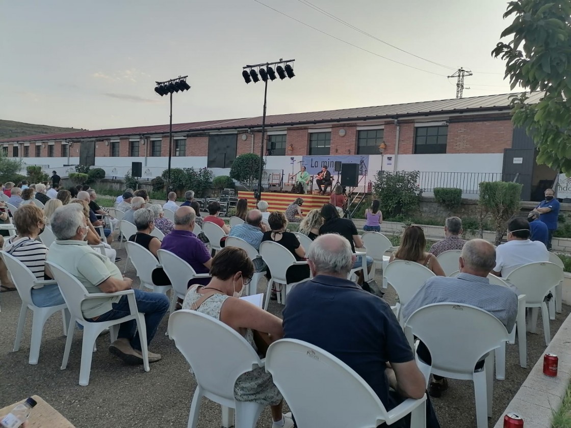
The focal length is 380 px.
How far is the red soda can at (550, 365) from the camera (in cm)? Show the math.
Edge pixels: (551, 353), (549, 377)
Actual size: about 15.2 cm
Apparent size = sqrt((551 - 549)^2 + (377 - 353)^2) = 24 px
Distance = focal length * actual size / apparent size = 380 * 15.2 / 24 = 240.7 cm
